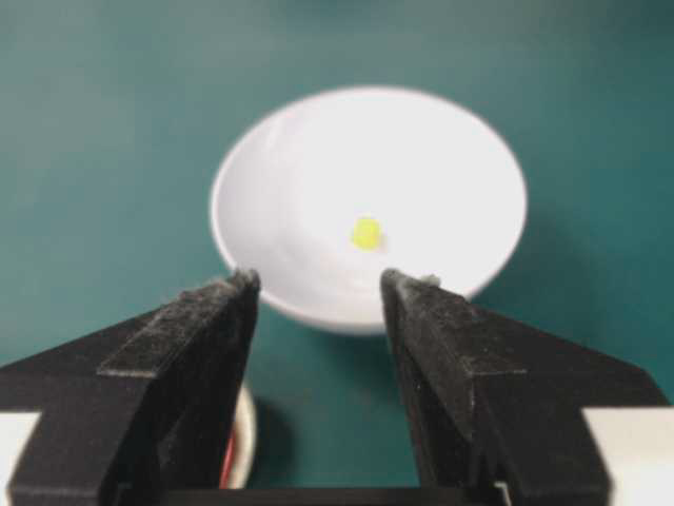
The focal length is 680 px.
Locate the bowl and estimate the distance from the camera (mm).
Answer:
[369,201], 400 mm

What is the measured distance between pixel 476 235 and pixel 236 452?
16.3cm

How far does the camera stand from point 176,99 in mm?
500

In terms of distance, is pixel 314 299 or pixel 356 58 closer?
pixel 314 299

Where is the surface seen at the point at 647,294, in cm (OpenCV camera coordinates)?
(17.2, 1.7, 37.5)

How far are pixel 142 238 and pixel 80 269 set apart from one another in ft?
0.131

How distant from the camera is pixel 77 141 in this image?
477 millimetres

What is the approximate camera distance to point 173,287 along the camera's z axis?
0.392m

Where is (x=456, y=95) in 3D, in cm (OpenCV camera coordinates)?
(8.8, -11.9, 48.8)

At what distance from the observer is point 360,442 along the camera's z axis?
1.084 feet

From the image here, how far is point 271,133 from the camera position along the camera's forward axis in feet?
1.223

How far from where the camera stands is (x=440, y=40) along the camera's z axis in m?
0.529

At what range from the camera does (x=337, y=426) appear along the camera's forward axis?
33.6 cm

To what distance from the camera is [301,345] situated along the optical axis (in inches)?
14.37

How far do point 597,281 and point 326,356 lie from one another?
15.7cm

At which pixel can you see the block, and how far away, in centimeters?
[365,233], 37.6 centimeters

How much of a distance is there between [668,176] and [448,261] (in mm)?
170

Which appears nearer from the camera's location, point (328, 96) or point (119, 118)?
point (328, 96)

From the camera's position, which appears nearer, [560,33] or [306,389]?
[306,389]
